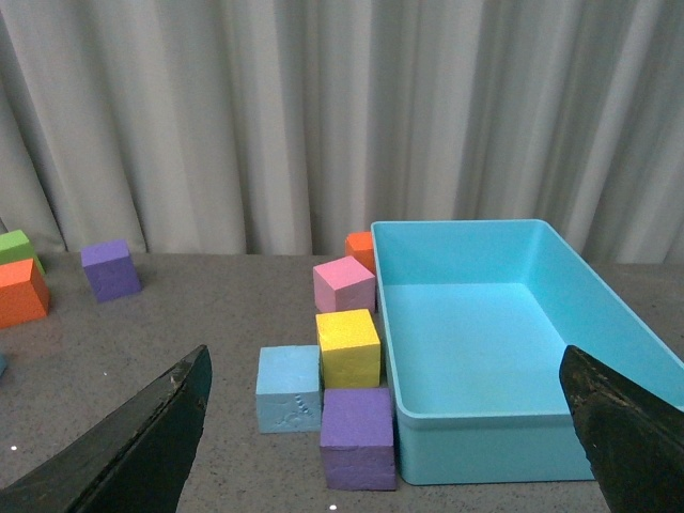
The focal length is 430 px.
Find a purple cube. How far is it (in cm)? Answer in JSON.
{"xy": [357, 435], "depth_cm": 34.0}
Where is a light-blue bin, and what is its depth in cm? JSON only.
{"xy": [485, 299], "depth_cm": 59.9}
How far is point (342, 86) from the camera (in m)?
0.614
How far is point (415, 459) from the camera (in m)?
0.336
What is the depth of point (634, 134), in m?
0.626
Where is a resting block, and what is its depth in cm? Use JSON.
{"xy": [108, 262], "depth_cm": 57.7}
